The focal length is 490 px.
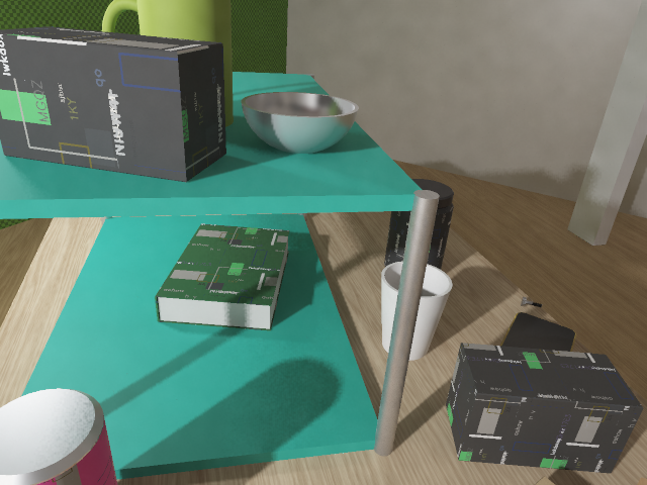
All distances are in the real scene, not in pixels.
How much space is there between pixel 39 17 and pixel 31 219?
918 mm

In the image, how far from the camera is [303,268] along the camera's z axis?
648 mm

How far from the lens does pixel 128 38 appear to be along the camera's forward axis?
303 millimetres

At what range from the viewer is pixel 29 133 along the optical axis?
308 mm

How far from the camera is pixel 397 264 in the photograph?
1.716 ft

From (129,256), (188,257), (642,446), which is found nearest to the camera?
(642,446)

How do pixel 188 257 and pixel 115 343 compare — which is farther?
pixel 188 257

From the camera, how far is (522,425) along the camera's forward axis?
38.4cm

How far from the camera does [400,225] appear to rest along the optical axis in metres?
0.625

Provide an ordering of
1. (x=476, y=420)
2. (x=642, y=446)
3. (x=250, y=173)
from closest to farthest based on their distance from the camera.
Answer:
(x=250, y=173), (x=476, y=420), (x=642, y=446)

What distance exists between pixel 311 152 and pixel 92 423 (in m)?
0.226

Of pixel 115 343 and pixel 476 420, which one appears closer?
pixel 476 420

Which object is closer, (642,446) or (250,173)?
(250,173)

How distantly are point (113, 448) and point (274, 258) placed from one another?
0.279 m

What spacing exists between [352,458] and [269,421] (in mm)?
76

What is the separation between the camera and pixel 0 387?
0.446 meters

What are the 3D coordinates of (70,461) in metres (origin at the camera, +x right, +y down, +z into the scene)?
(-0.129, 0.112, 0.249)

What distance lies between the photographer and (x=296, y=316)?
0.552m

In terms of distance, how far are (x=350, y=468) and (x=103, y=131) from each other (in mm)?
310

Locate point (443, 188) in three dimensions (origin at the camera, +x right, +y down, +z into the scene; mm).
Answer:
(155, -70, 630)

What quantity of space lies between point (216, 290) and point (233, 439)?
17.5 cm

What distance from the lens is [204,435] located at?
0.399 m

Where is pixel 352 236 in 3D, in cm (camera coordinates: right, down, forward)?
(4.5, -0.9, 76.5)
